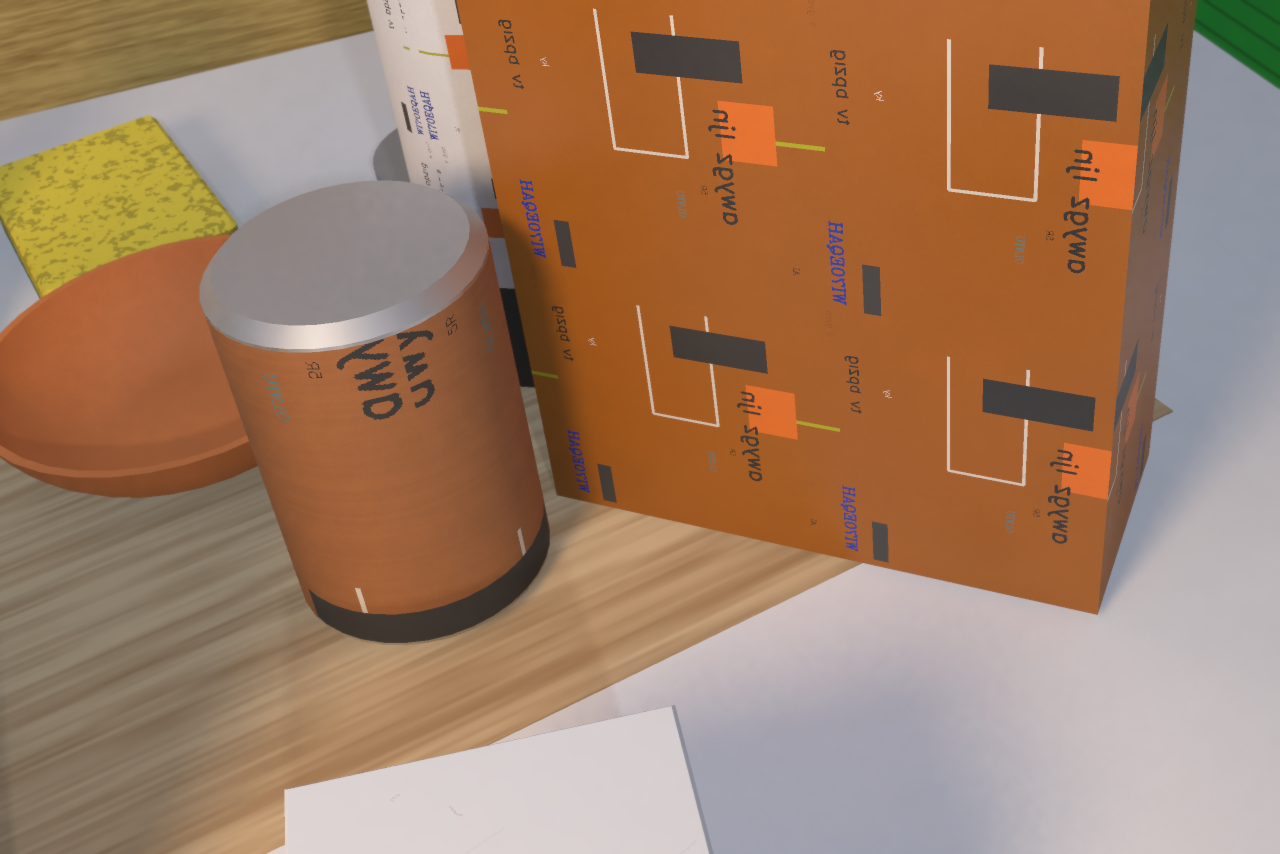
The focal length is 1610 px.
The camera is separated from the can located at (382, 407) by three hundred ninety-two millimetres.
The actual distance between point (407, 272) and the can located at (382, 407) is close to thirty-four millimetres.
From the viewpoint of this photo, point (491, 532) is four hundred thirty-one millimetres away.
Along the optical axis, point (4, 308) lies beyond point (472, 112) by one hundred forty-four millimetres.
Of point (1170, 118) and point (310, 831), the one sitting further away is point (1170, 118).
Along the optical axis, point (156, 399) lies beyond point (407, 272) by one hundred fifty-five millimetres.
